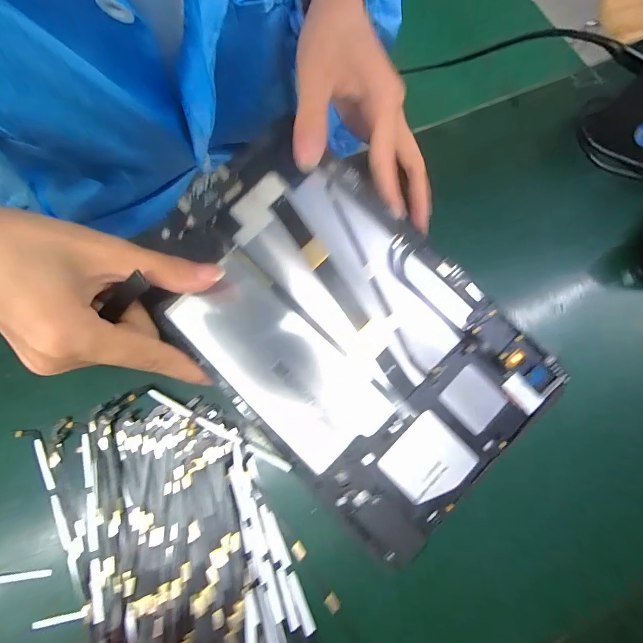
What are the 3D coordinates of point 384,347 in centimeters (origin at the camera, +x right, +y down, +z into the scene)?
(3.8, 1.6, 19.6)

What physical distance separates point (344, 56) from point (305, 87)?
0.099 feet

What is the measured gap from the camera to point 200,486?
0.199 m

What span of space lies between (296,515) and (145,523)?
90 millimetres

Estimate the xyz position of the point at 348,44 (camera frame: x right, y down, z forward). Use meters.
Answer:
(0.016, -0.166, 0.194)

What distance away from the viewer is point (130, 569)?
189 millimetres

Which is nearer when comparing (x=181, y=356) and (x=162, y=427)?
(x=181, y=356)

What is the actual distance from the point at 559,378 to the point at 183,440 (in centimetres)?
23.0

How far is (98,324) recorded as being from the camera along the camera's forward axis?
0.151 meters

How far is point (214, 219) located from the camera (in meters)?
0.200

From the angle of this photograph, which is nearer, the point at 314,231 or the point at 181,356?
the point at 181,356

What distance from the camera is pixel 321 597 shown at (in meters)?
0.194

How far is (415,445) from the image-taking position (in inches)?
7.27

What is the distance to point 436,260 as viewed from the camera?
0.650 ft

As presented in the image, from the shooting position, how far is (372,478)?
0.600 feet

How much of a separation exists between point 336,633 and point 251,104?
0.414 m

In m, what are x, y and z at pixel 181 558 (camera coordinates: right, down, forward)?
(-0.081, 0.138, 0.189)

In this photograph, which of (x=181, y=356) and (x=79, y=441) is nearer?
(x=181, y=356)

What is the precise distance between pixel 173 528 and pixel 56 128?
0.283 m

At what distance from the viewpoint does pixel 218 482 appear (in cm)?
20.0

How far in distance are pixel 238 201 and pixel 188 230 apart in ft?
0.116
